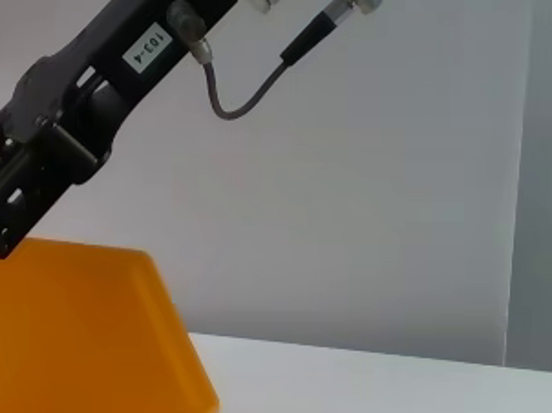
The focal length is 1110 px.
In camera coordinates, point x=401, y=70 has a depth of 752 mm.
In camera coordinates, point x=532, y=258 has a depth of 2550 mm.
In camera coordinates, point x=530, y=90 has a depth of 2493 mm.
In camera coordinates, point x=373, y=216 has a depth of 770 mm.
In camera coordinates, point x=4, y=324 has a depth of 476 mm.
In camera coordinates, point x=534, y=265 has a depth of 2551 mm.
